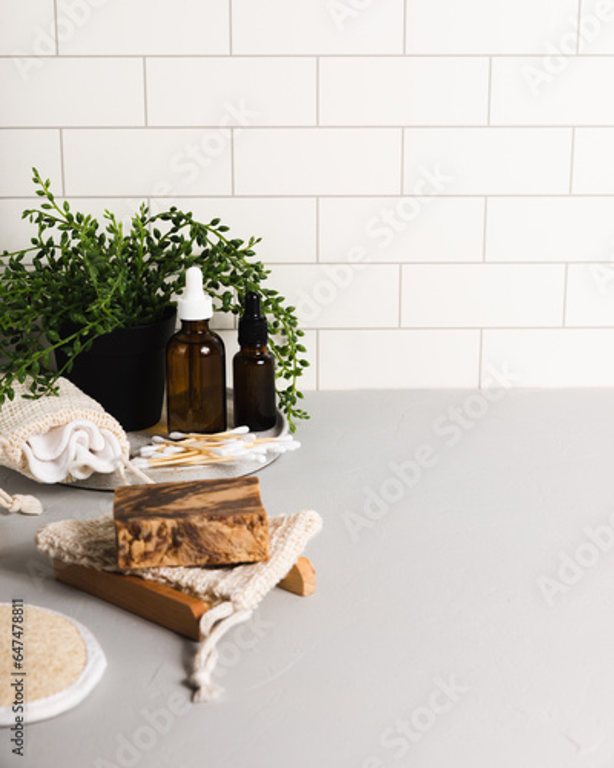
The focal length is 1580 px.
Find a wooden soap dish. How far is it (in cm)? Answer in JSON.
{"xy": [165, 595], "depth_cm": 81.8}
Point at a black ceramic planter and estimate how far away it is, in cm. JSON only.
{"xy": [126, 372], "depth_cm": 103.8}
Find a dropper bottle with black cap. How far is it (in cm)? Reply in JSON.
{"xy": [254, 370], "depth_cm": 104.4}
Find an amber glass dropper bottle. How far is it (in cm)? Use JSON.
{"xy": [195, 364], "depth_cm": 102.4}
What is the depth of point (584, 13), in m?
1.100
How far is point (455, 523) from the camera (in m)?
0.933
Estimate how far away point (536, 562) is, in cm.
88.5
